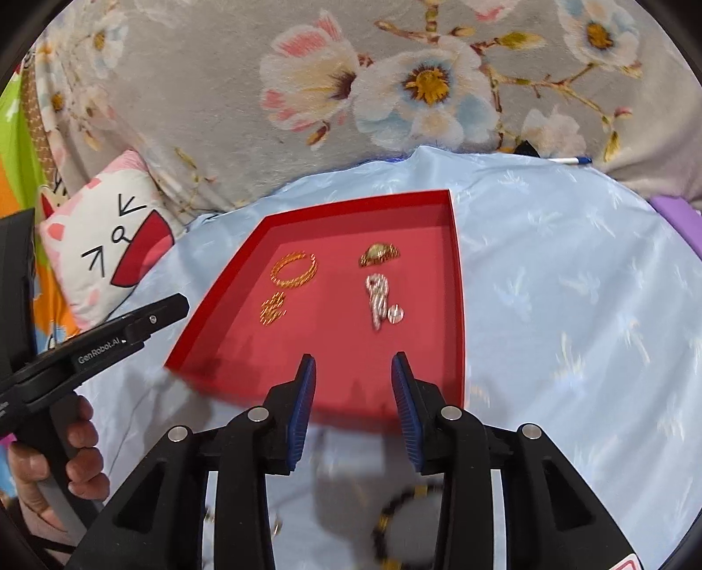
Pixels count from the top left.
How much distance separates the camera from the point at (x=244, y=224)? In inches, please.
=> ~17.4 in
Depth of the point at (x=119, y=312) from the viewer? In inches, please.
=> ~16.6 in
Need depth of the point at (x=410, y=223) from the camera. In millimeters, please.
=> ~312 mm
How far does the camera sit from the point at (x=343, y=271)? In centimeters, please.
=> ~29.8 cm
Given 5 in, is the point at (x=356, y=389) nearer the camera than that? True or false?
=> false
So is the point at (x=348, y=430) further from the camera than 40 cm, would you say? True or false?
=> false
